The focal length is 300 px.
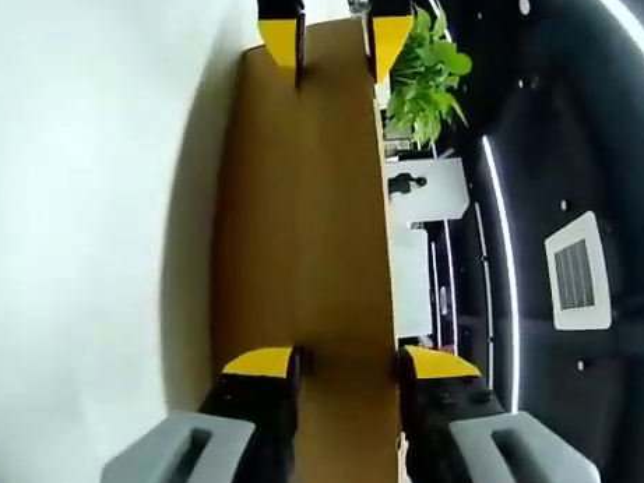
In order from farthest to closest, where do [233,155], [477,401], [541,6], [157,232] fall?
1. [541,6]
2. [233,155]
3. [157,232]
4. [477,401]

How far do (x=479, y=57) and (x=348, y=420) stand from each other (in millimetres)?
4738

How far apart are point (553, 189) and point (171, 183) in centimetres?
328.2

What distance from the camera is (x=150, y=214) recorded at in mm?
109

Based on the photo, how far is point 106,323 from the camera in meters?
0.081

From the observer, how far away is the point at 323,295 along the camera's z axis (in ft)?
0.399

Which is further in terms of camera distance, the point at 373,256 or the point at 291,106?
the point at 291,106

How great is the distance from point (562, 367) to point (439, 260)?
3220mm

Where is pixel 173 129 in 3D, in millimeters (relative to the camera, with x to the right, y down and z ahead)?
(-72, -52, 122)

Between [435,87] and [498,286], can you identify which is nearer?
[435,87]

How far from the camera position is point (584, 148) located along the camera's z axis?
1676 mm

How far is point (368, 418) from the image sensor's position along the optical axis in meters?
0.104

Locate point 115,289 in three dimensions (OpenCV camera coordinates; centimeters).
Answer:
(-7.6, 1.9, 8.8)

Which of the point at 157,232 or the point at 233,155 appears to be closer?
the point at 157,232

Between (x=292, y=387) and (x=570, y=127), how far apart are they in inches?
119.44

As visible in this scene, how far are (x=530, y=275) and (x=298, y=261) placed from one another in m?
3.717

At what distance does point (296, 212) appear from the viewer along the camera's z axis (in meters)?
0.134

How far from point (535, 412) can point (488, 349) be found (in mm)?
1798

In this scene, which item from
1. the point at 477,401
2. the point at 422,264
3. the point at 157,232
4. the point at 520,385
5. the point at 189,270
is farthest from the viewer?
the point at 520,385

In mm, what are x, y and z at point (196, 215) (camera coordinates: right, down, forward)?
(-65, -12, 141)

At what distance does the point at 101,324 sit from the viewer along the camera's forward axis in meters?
0.079

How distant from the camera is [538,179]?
2.547 metres

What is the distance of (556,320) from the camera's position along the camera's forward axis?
2162 millimetres
